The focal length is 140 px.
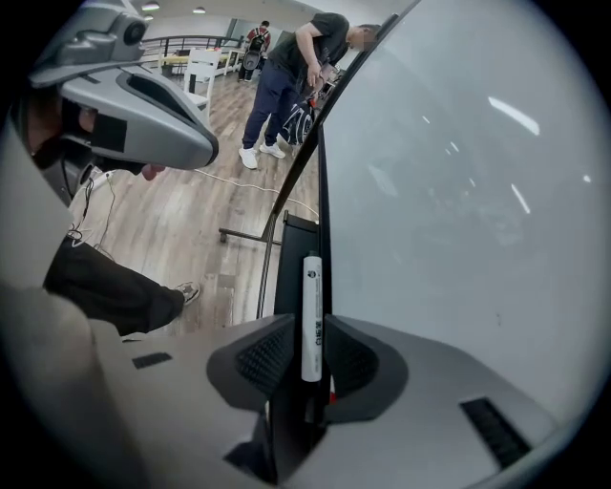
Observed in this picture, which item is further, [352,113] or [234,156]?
[234,156]

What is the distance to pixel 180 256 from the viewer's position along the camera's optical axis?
71.4cm

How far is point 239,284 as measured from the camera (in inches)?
33.01

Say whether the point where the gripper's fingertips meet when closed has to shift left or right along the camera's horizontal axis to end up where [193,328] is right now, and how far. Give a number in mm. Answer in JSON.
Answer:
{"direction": "left", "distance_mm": 655}

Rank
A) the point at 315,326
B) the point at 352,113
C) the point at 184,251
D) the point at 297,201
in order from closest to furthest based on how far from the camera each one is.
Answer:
the point at 315,326 → the point at 352,113 → the point at 184,251 → the point at 297,201

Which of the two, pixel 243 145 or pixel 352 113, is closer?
pixel 352 113

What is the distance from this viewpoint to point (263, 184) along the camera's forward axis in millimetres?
1215

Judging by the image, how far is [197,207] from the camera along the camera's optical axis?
0.861 m

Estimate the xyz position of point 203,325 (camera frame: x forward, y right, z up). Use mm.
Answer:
(650, -608, -471)

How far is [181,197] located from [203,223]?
11.77 inches

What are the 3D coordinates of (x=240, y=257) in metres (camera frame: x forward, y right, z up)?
(0.900, -0.464, -0.094)

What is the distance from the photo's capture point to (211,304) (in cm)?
71.5

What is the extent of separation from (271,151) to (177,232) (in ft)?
3.985

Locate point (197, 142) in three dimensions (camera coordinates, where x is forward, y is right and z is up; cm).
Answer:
(6.0, -6.5, 5.8)

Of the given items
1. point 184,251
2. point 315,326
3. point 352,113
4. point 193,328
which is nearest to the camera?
point 315,326

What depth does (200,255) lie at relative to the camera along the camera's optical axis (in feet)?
2.545

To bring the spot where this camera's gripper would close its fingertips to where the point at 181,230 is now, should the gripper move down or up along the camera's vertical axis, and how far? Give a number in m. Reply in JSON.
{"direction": "up", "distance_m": 0.136}

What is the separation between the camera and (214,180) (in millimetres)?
994

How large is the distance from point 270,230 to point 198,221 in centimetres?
61.5

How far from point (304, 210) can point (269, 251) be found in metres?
0.763

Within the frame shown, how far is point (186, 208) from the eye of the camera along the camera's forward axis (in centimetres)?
82.0

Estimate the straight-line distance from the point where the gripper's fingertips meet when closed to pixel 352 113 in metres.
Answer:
0.246

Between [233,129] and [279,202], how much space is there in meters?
1.579

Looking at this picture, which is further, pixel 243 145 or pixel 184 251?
pixel 243 145

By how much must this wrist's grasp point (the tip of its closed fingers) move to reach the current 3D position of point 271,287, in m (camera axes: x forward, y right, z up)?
(0.818, -0.249, -0.247)

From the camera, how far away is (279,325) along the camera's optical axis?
0.290 ft

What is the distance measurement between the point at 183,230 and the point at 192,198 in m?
0.268
